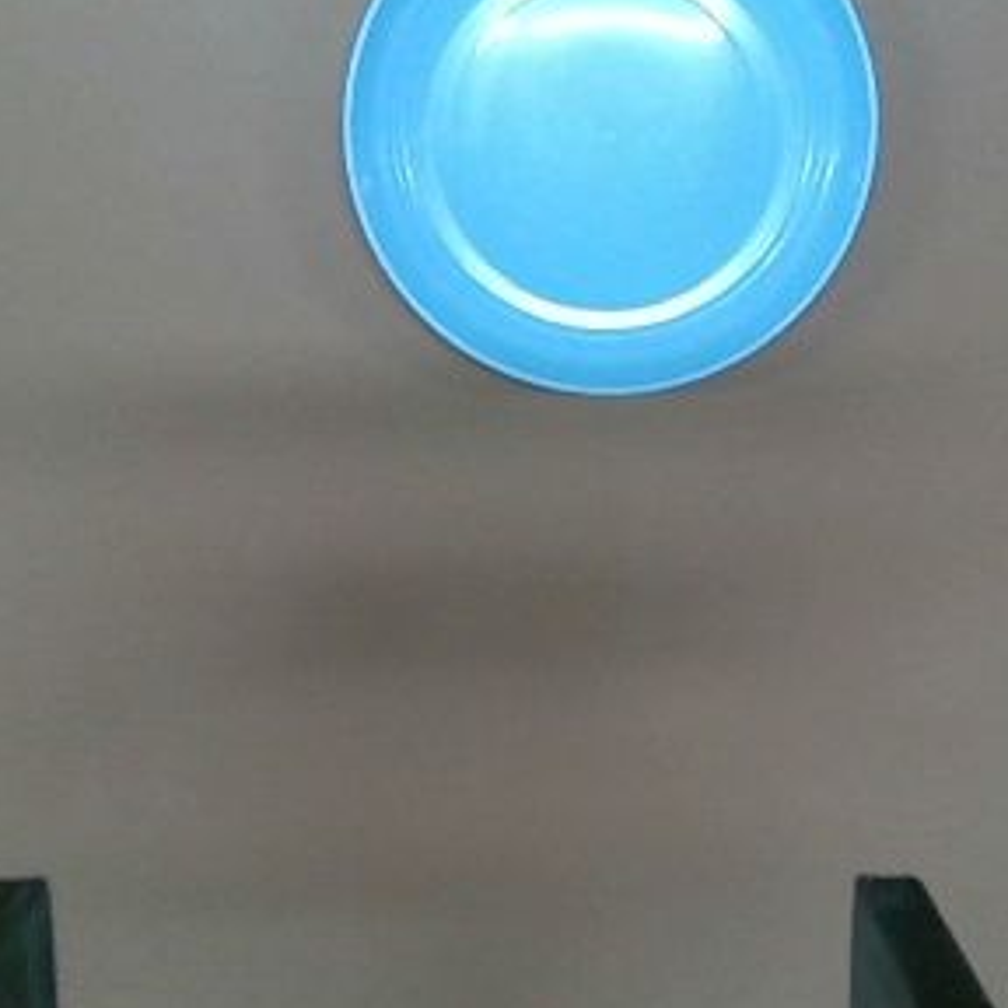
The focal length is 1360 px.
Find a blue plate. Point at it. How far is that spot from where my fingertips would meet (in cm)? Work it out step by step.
Where the fingertips would meet: pixel (457, 906), depth ≈ 16.4 cm
Blue plate: pixel (614, 71), depth ≈ 51.7 cm
Ahead = object depth - fingertip depth = 51.7 - 16.4 = 35.3 cm
Right of the fingertips ≈ 3.7 cm
Down from the fingertips ≈ -18.5 cm
Distance = sqrt(ahead^2 + right^2 + down^2) = sqrt(35.3^2 + 3.7^2 + (-18.5)^2) = 40.0 cm
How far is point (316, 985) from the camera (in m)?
0.60
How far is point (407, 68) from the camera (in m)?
0.51
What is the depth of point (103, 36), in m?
0.52
